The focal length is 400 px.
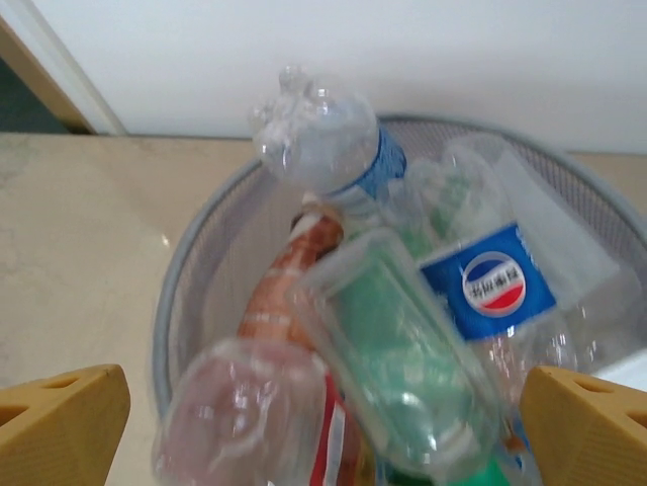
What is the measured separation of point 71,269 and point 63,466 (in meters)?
0.575

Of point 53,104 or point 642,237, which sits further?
point 53,104

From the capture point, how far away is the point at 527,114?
536 millimetres

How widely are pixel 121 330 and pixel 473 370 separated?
470mm

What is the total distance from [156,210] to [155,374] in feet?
1.477

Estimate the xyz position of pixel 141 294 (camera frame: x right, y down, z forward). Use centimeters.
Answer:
(-24.1, 7.2, 53.1)

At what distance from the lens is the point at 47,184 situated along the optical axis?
0.643m

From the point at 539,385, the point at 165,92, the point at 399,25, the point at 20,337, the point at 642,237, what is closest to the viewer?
the point at 539,385

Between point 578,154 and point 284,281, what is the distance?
532mm

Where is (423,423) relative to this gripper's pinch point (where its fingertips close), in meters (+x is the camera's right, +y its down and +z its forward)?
(0.042, 0.043, 0.074)

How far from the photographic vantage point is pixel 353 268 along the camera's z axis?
0.567 feet

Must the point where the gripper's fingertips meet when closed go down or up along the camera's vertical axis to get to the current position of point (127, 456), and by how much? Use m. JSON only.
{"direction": "down", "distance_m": 0.204}

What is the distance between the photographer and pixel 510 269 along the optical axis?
0.174m

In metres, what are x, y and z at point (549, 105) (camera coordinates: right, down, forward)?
(0.300, -0.176, 0.518)

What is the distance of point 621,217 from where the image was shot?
0.693ft

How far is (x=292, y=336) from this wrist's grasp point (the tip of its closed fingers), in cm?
12.3

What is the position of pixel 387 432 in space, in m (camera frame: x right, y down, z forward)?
(0.029, 0.083, 0.171)

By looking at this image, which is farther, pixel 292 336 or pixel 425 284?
pixel 292 336

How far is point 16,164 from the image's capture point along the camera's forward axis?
67.4 cm

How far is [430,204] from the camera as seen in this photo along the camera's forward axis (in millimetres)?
186

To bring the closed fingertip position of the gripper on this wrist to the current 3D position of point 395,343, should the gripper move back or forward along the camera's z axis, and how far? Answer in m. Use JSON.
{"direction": "forward", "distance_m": 0.078}

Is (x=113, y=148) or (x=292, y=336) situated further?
(x=113, y=148)

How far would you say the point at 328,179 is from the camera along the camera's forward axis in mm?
199

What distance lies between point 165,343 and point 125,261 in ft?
1.339

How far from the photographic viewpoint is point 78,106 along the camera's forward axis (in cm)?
67.1

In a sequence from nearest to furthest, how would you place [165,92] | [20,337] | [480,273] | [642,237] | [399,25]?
[480,273] → [642,237] → [399,25] → [20,337] → [165,92]

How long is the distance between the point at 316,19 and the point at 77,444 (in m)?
0.496
